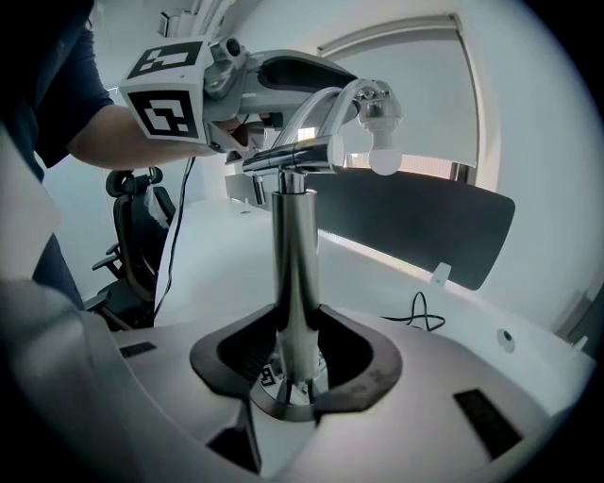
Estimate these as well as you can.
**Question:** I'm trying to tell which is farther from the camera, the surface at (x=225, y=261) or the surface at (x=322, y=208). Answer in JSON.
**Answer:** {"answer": "surface at (x=322, y=208)"}

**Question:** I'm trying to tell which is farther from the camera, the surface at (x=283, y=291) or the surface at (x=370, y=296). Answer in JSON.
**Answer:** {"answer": "surface at (x=370, y=296)"}

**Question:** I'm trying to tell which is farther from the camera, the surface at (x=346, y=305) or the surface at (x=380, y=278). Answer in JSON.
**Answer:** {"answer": "surface at (x=380, y=278)"}

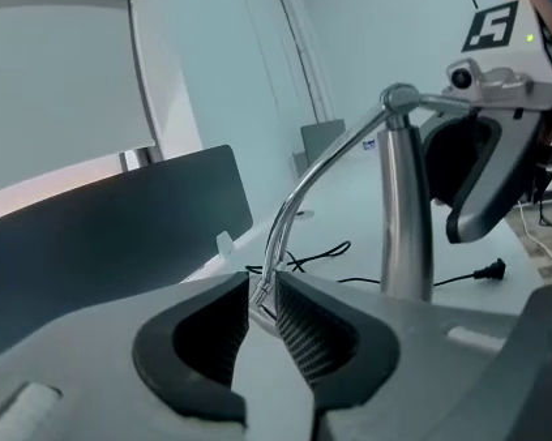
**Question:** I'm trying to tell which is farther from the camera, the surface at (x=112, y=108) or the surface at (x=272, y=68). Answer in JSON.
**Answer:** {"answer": "surface at (x=272, y=68)"}

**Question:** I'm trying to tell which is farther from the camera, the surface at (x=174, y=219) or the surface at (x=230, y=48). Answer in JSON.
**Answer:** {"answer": "surface at (x=230, y=48)"}

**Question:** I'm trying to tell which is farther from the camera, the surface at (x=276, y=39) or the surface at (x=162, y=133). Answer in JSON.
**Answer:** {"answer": "surface at (x=276, y=39)"}

